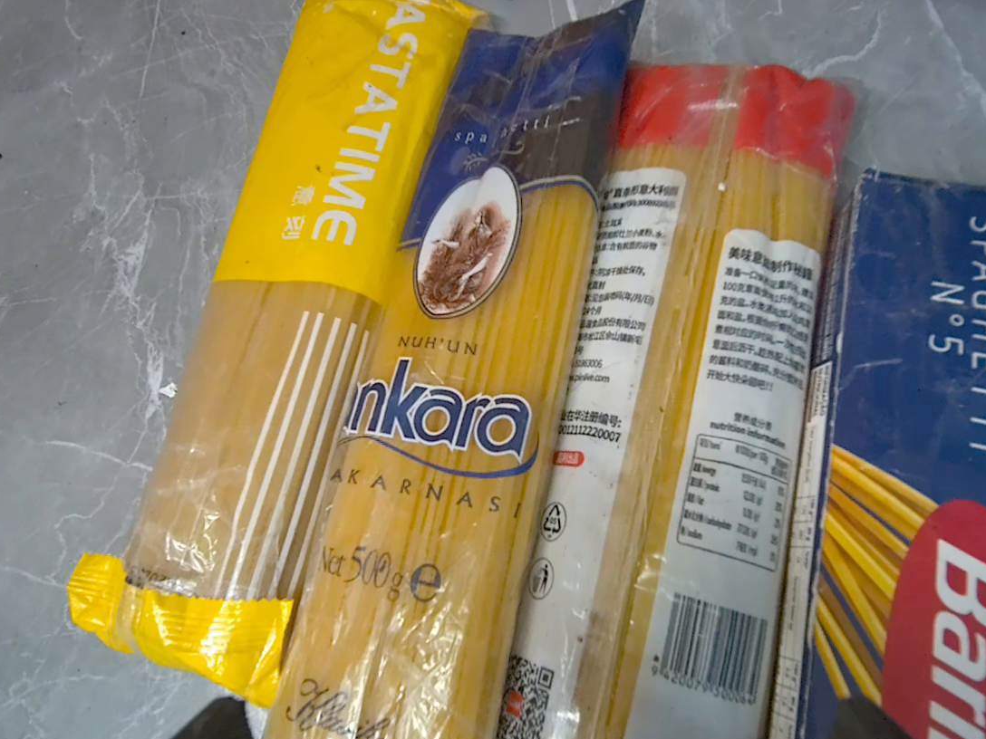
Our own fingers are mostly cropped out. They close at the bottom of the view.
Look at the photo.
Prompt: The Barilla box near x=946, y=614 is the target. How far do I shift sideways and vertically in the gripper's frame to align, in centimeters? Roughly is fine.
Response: Right by 9 centimeters; down by 2 centimeters

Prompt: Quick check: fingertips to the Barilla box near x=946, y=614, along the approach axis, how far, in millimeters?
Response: 41 millimeters

